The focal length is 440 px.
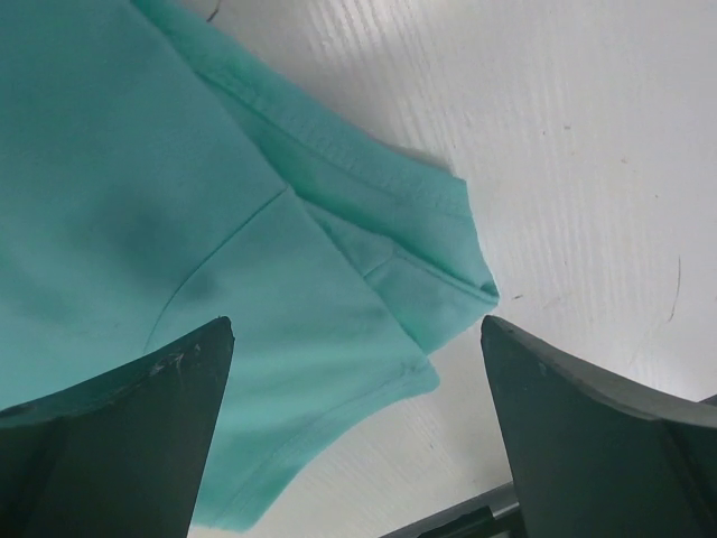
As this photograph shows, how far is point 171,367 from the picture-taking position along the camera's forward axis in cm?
10.2

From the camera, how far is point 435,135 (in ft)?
0.52

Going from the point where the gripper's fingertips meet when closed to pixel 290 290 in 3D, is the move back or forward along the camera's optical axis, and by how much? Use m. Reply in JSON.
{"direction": "forward", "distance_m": 0.033}

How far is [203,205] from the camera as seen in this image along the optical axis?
157 millimetres

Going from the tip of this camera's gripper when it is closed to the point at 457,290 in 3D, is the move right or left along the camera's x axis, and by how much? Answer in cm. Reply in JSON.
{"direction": "right", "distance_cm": 4.6}

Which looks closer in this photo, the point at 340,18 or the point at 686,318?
the point at 340,18

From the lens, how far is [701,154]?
18.7cm

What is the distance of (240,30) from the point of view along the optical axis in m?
0.13

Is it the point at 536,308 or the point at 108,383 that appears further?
the point at 536,308

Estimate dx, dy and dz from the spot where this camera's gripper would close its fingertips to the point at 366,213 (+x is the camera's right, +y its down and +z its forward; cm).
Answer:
(0.4, -4.2, 2.3)

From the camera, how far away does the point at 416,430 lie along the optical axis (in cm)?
26.4

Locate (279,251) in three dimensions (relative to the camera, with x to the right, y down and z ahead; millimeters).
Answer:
(-31, -9, 171)

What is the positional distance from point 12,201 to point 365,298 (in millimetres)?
131

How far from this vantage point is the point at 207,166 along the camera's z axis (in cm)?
14.9

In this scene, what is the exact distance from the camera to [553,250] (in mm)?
203

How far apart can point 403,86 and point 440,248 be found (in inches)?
2.67

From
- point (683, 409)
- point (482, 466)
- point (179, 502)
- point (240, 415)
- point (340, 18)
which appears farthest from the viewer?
point (482, 466)

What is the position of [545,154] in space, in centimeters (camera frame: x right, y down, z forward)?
(7.4, -4.8, 17.3)

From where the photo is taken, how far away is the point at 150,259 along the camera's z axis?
0.17 metres

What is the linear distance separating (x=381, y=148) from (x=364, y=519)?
0.895 ft

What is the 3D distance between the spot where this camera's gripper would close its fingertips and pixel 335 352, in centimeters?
5.8

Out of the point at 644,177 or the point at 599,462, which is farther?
the point at 644,177

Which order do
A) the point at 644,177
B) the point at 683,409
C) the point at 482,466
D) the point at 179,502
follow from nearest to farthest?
the point at 683,409
the point at 179,502
the point at 644,177
the point at 482,466

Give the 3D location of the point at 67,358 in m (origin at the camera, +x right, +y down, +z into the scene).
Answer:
(-0.122, 0.035, 0.180)

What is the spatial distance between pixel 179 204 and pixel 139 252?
2.6 cm

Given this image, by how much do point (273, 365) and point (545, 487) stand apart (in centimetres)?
13.1
